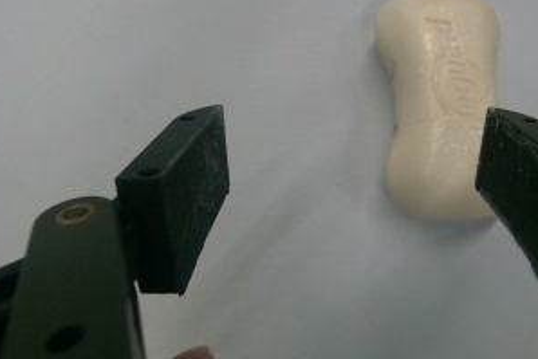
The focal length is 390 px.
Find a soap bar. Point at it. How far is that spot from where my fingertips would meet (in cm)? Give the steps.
Where the fingertips would meet: at (346, 125), depth ≈ 10.8 cm
Soap bar: at (435, 24), depth ≈ 15.0 cm
Ahead = object depth − fingertip depth = 15.0 − 10.8 = 4.2 cm
Right of the fingertips ≈ 3.7 cm
Down from the fingertips ≈ -4.1 cm
Straight-line distance = √(ahead² + right² + down²) = √(4.2² + 3.7² + (-4.1)²) = 6.9 cm
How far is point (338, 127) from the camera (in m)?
0.172
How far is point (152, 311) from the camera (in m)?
0.151
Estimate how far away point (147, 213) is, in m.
0.073
